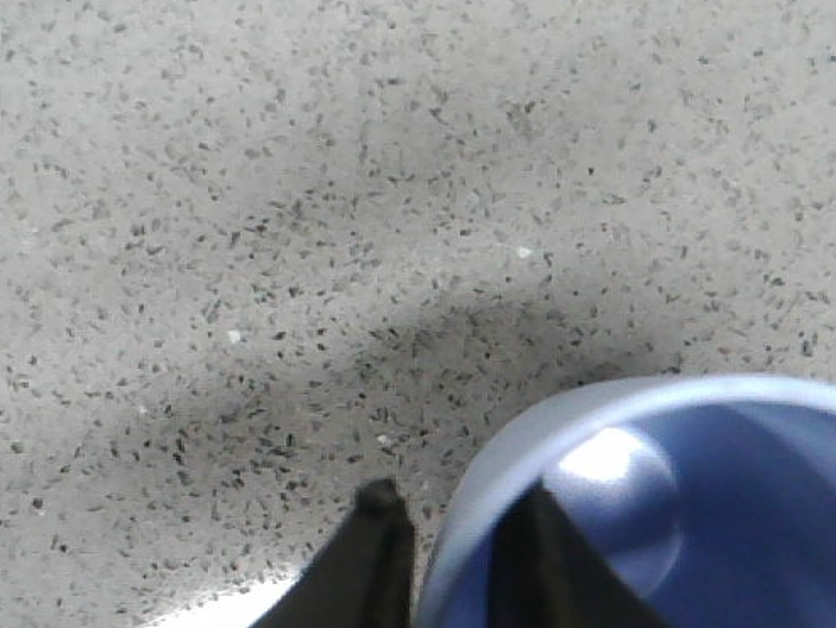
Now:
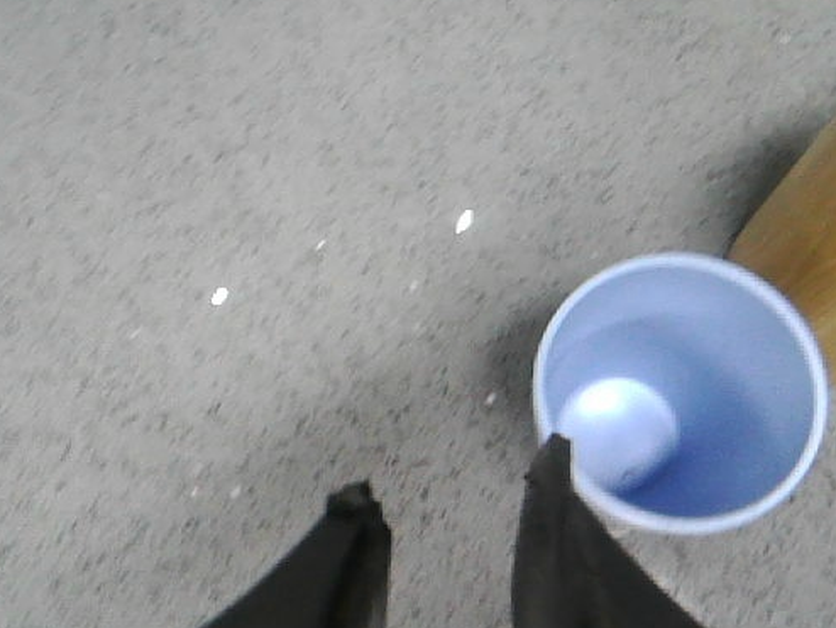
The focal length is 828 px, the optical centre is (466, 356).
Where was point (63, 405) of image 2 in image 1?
[288, 22]
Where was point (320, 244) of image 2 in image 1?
out of view
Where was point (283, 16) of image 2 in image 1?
out of view
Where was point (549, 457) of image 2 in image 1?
on the gripper
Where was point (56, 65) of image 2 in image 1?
out of view
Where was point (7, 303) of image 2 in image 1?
out of view
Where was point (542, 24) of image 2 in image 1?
out of view
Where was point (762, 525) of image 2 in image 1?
out of view
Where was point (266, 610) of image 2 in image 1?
on the gripper
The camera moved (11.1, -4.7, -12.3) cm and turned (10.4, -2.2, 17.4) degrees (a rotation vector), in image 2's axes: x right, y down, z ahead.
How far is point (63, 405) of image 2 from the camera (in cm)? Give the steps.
In image 1: (288, 22)
Lens distortion: small
Without the rotation = (288, 22) rotated by (-10.4, 2.2, -17.4) degrees = (264, 245)
Disparity in x = 264 - 63 = 201 px
Pixels from centre = 264 - 466 = -202 px
Depth = (focal length · move right - pixels from centre · move ahead) / disparity = (828 · 11.1 - (-202) · (-12.3)) / 201 = (9190.8 - 2484.6) / 201 = 6706.2 / 201 = 33.4 cm
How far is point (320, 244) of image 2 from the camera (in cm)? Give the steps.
In image 1: out of view, so can't triangulate
Estimated depth ≈ 35.1 cm
